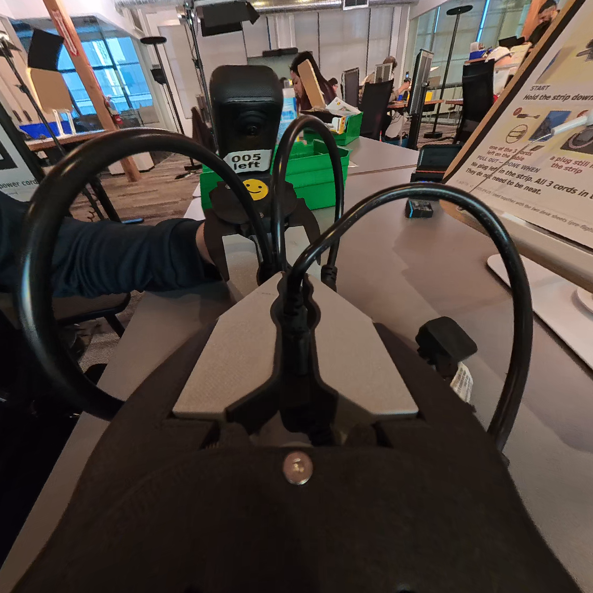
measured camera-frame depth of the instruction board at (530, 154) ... 21.3 centimeters
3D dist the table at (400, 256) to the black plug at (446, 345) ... 20.2 centimeters
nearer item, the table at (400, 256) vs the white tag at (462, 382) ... The white tag
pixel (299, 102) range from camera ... 154.8 centimeters
